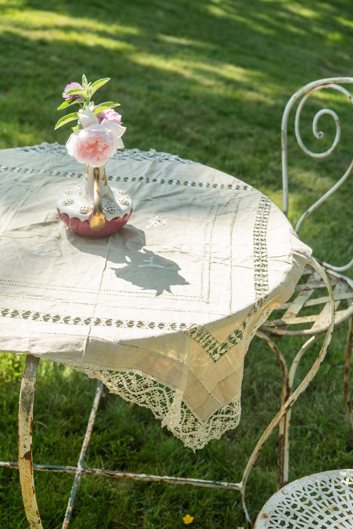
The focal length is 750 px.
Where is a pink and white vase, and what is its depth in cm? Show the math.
Pixel: (94, 206)
Edge pixels: (56, 203), (132, 208)
Span in pixels = √((132 − 56)² + (208 − 203)²) = 76 px
Physical span ≈ 15.0 cm
Depth = focal length × physical span ÷ span in pixels = 750 × 15.0 ÷ 76 = 148.0 cm
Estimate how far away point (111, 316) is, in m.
1.323
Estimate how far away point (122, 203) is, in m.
1.508
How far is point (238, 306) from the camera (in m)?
1.357
